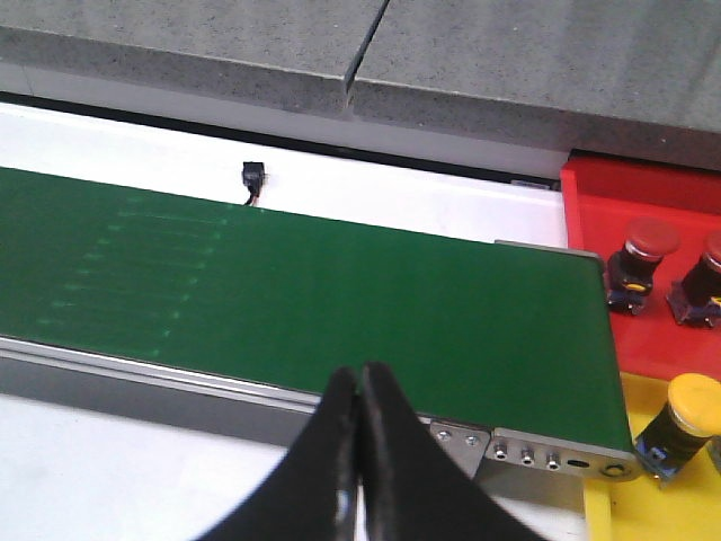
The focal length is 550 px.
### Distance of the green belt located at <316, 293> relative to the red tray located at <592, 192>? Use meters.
0.335 meters

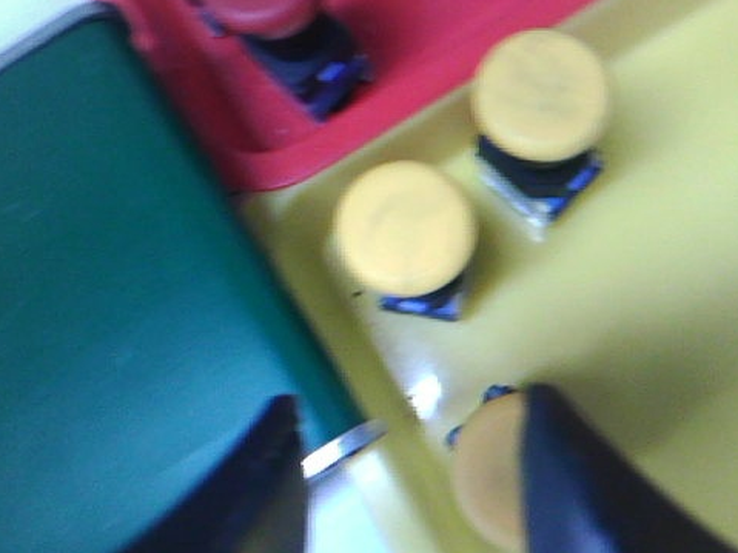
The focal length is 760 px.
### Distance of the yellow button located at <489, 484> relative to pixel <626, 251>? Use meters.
0.116 meters

